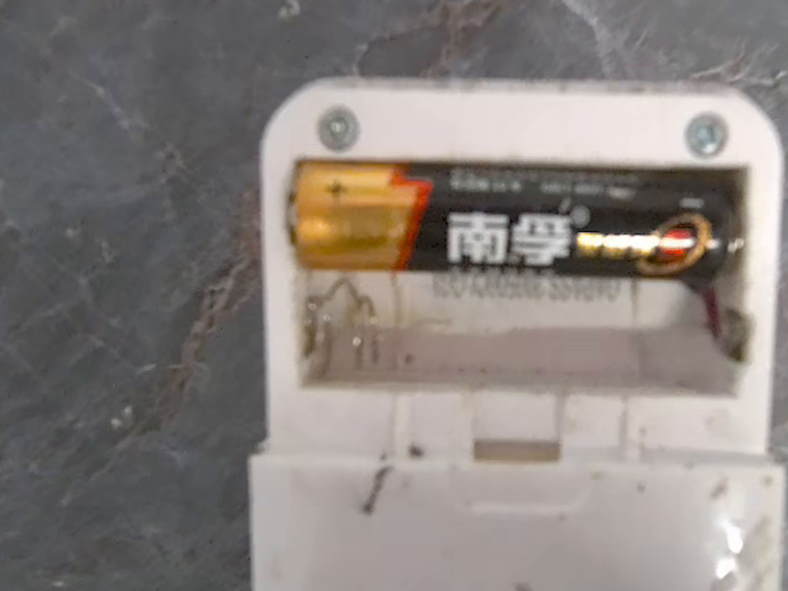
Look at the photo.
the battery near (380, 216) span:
44mm.
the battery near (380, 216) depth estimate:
74mm.
